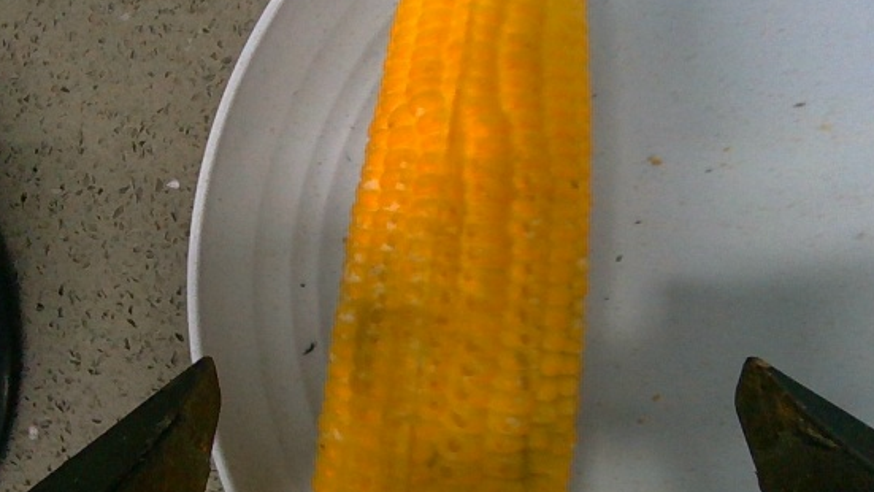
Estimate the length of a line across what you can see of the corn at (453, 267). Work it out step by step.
Physical size ≈ 4.5 cm
Endpoints: (346, 255), (585, 282)
Size in the image = sqrt((585 - 346)^2 + (282 - 255)^2) = 241 px
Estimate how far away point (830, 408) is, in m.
0.086
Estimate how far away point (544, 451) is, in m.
0.109
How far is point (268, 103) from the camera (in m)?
0.141
